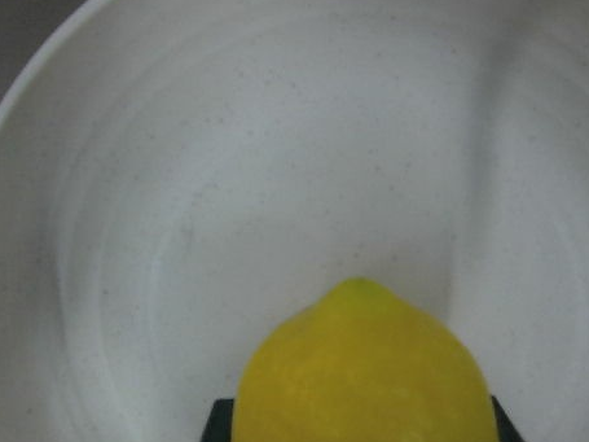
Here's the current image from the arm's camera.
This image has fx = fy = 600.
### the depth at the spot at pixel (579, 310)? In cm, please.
15.2

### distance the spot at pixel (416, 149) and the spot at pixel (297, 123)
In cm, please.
3.0

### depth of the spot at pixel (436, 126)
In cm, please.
14.5

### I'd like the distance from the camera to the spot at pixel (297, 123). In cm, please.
14.9

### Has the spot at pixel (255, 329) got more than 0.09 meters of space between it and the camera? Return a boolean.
true

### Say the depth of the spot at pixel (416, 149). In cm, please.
14.7

